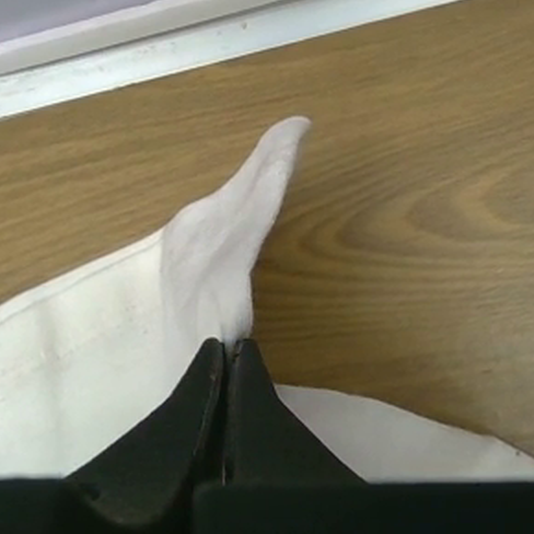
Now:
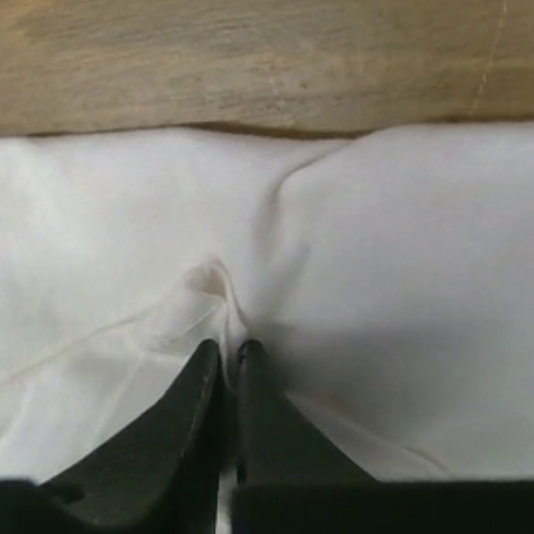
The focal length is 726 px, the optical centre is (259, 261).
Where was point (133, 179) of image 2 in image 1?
out of view
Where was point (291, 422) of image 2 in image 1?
on the gripper
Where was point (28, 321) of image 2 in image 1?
out of view
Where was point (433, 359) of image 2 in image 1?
out of view
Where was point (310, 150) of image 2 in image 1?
out of view
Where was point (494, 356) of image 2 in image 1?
out of view
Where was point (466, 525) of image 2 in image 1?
on the gripper
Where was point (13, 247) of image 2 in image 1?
out of view
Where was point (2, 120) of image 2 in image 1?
out of view
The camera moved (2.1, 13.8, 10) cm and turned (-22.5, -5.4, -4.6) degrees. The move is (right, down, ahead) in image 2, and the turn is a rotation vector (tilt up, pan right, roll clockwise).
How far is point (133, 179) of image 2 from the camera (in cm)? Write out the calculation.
Match in image 1: out of view, so can't triangulate
Depth ~ 15.4 cm
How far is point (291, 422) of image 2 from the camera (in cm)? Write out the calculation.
Match in image 1: it moves with the camera, so can't triangulate
Depth ~ 9.9 cm
